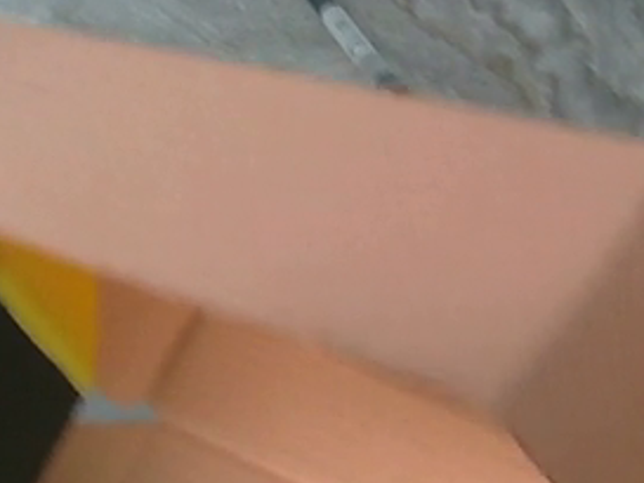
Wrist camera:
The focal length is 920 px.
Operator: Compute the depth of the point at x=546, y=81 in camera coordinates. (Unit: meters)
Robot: 0.292 m
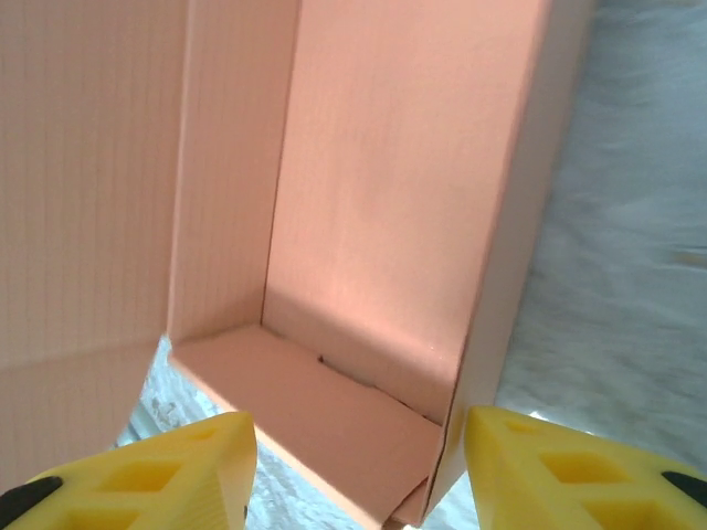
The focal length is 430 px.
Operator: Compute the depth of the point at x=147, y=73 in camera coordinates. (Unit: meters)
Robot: 0.121 m
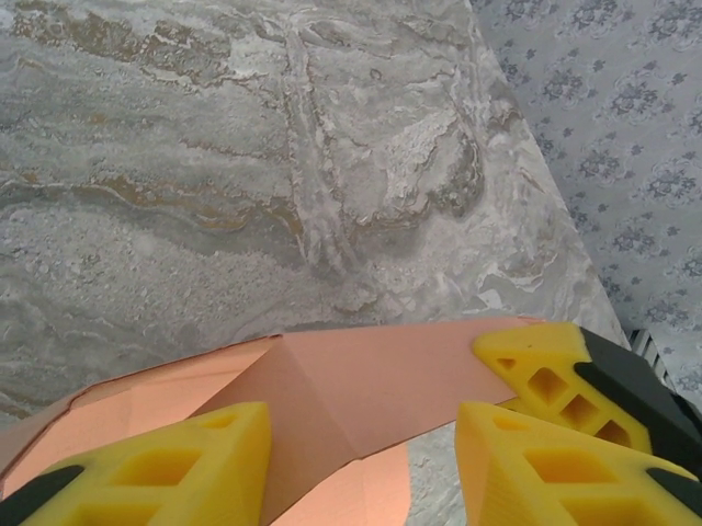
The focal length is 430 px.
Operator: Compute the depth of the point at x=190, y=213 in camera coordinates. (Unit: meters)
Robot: 0.255 m
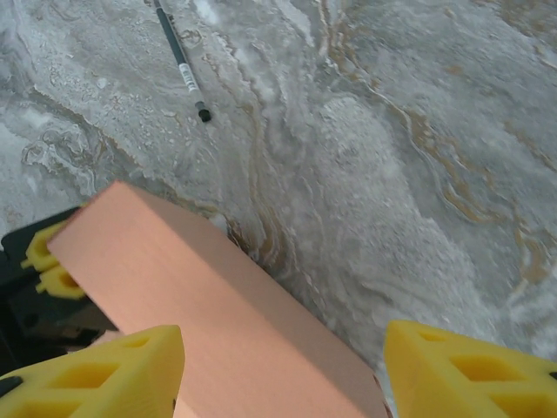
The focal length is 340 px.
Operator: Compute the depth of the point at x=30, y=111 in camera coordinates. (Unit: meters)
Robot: 0.330 m
